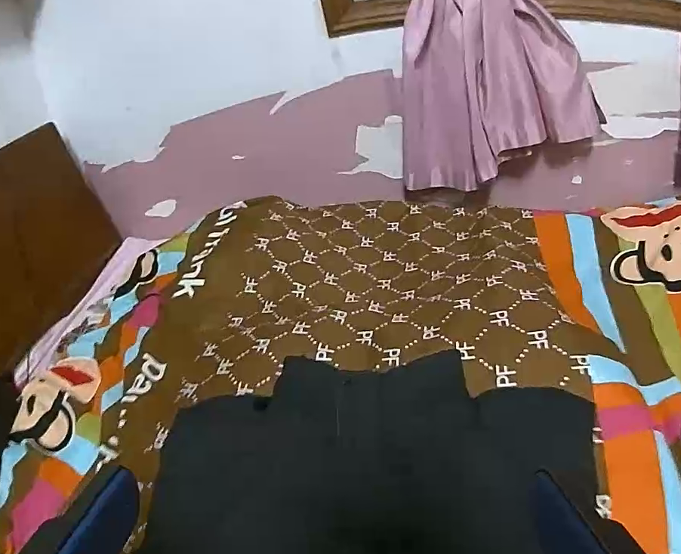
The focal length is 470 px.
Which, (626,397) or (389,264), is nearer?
(626,397)

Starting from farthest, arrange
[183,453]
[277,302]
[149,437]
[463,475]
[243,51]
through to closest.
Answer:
[243,51] > [277,302] > [149,437] > [183,453] > [463,475]

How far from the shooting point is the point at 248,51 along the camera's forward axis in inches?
41.75

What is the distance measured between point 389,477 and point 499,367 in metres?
0.221

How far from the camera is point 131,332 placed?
0.907m

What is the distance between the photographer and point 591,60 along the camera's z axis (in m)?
0.897

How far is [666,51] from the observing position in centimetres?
82.1

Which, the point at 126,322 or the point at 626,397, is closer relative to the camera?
the point at 626,397

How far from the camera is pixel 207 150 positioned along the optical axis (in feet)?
4.040

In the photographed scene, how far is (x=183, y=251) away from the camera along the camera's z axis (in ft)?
3.466

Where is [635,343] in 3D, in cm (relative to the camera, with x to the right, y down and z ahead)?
(47.6, 9.2, 63.5)

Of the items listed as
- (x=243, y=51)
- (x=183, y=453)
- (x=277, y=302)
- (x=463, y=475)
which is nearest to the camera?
(x=463, y=475)

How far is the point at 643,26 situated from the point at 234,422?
1188 mm

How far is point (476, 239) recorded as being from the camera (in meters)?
0.896

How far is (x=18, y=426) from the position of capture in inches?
27.57

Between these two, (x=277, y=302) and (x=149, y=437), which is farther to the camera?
(x=277, y=302)

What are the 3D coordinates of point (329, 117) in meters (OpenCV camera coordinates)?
(-0.026, -0.405, 1.129)

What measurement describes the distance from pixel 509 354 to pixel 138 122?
1.164 m

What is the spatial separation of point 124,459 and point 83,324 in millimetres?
591

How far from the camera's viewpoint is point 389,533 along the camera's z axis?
40.6 cm

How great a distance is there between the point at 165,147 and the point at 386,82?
2.116 feet

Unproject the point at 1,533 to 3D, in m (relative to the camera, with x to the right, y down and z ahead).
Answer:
(-0.550, 0.390, 0.511)

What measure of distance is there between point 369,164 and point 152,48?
0.676 m
